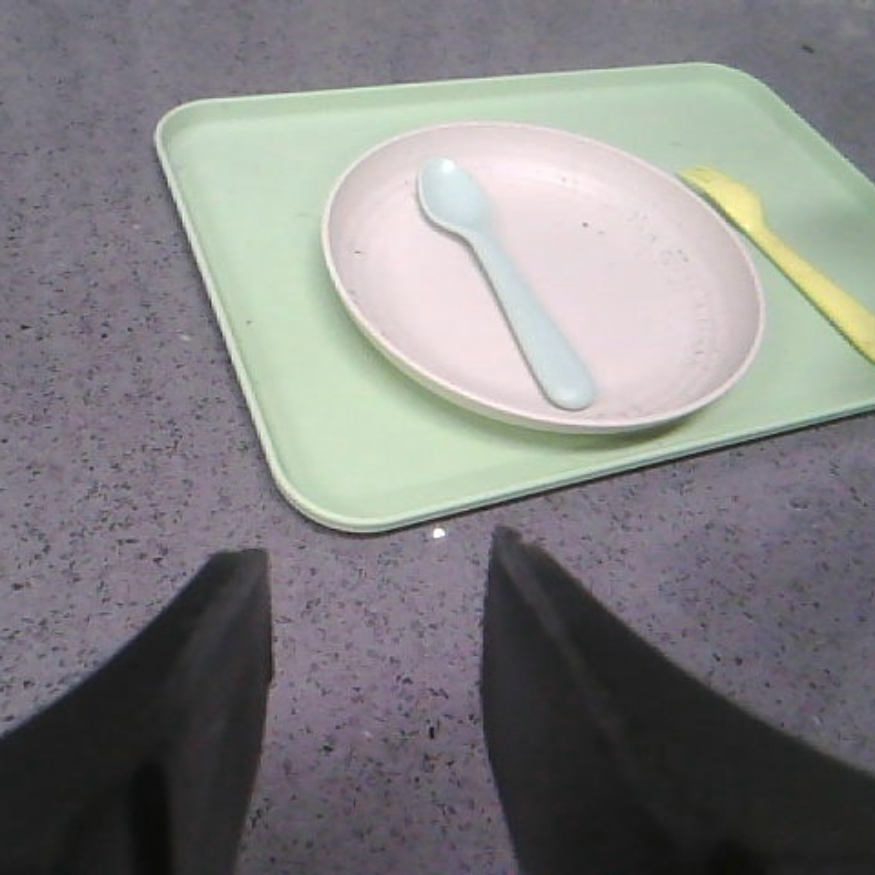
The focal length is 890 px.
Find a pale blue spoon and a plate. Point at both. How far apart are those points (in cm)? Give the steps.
Pale blue spoon: pixel (454, 201), depth: about 43.4 cm
Plate: pixel (637, 268), depth: about 43.2 cm
Gap in the image plane: about 9.4 cm
Depth gap = 43.4 - 43.2 = 0.2 cm
Straight-line distance = sqrt(gap in the image plane^2 + depth gap^2) = sqrt(9.4^2 + 0.2^2) = 9.4 cm
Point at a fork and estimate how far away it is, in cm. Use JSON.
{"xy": [737, 201], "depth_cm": 47.9}
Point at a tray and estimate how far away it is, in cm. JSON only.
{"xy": [369, 454], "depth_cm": 34.4}
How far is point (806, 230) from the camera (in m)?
0.480
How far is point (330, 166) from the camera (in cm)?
45.9
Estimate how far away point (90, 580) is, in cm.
29.8
